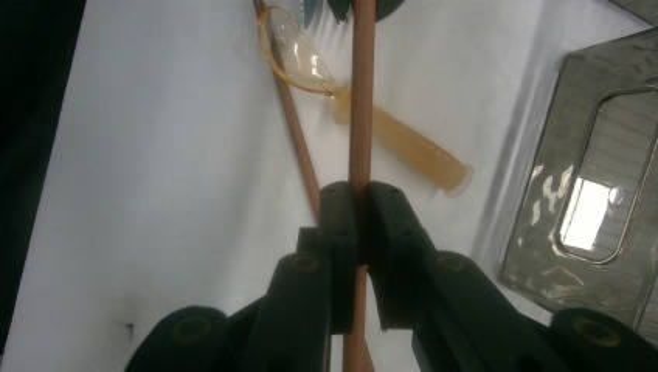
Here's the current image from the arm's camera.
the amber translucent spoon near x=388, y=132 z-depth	17.4 centimeters
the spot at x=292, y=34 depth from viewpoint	15.9 centimeters
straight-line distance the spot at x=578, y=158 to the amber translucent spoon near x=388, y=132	10.2 centimeters
